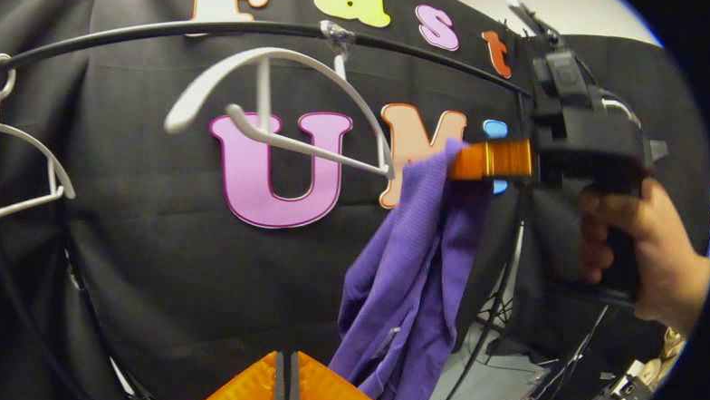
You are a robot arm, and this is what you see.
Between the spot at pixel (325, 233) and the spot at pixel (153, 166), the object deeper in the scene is the spot at pixel (325, 233).
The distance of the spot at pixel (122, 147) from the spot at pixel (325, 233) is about 19.6 inches.
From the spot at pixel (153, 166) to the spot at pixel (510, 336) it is 70.4 inches.
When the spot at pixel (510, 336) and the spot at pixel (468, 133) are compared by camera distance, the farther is the spot at pixel (510, 336).
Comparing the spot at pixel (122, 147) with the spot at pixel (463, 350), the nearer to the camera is the spot at pixel (122, 147).
